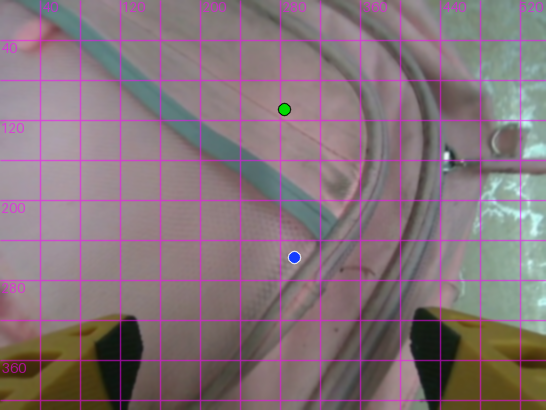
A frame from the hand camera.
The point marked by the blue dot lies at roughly 103 millimeters from the camera.
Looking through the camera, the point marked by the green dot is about 122 millimeters away.
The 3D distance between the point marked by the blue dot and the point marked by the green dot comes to 55 millimeters.
